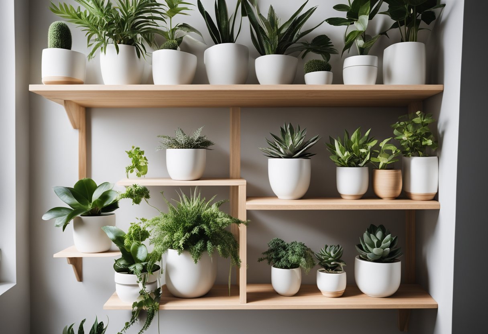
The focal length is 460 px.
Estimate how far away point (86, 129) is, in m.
1.572
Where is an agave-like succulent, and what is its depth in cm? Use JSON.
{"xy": [289, 143], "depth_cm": 140.5}
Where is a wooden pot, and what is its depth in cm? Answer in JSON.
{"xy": [387, 183], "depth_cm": 140.6}
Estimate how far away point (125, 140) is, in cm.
157.6
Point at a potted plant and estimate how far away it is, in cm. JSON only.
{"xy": [192, 243], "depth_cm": 136.6}
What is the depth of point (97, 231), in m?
1.397
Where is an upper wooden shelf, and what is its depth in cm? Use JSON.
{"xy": [236, 96], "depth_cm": 139.6}
